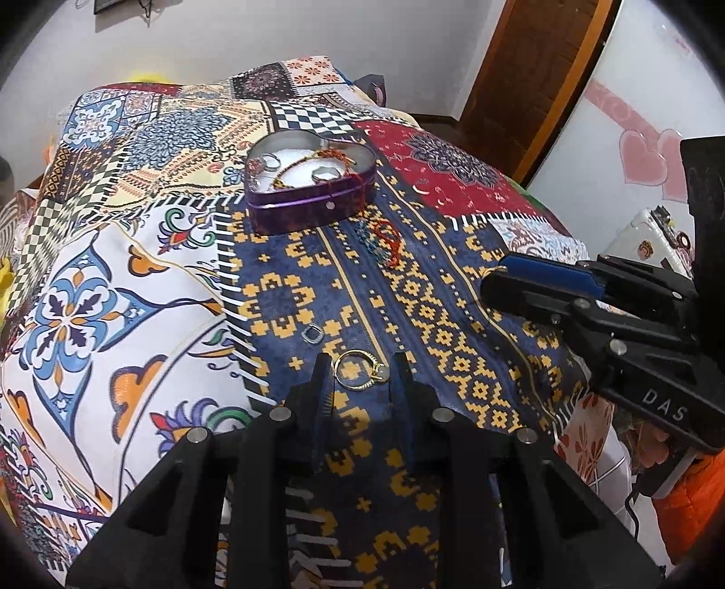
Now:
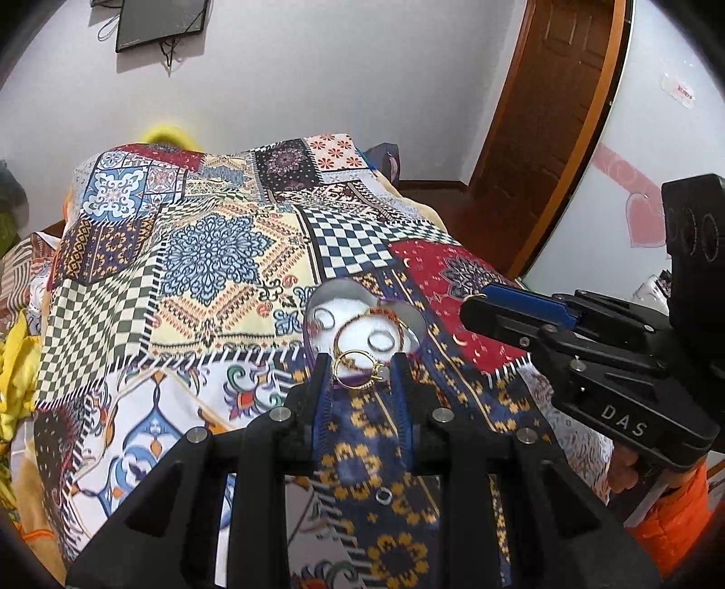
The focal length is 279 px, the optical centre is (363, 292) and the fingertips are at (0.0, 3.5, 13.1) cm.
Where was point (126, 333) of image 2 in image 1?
[84, 204]
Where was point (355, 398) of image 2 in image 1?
[294, 232]
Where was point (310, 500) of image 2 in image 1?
[215, 326]
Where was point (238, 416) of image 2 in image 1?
[167, 251]
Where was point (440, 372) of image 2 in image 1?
[395, 211]
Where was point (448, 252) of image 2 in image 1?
[415, 130]
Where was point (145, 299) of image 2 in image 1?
[107, 178]
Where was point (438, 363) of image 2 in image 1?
[393, 204]
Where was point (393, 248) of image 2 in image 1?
[356, 124]
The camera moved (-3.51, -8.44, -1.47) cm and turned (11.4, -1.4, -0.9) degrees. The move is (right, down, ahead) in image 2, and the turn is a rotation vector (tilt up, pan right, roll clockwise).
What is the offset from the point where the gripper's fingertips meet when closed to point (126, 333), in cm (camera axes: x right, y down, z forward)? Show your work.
Same point in image 1: (84, 204)
Lens distortion: too large to triangulate
Depth: about 16.9 cm
Right of the camera: about -20.0 cm
Down from the camera: about 3.5 cm
Offset = (right, down, depth) - fingertips = (-20.0, 3.5, 16.9) - (0.0, 3.5, 13.1) = (-20.0, 0.0, 3.8) cm
If I closed now, would that point be between the fingertips? no
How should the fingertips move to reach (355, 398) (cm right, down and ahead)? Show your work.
Same point in image 1: (294, 232)
Lens distortion: too large to triangulate
Depth: about 19.9 cm
Right of the camera: about -0.6 cm
Down from the camera: about 8.0 cm
Offset = (right, down, depth) - fingertips = (-0.6, 8.0, 19.9) - (0.0, 3.5, 13.1) = (-0.6, 4.5, 6.8) cm
If I closed now, would that point be between the fingertips? no
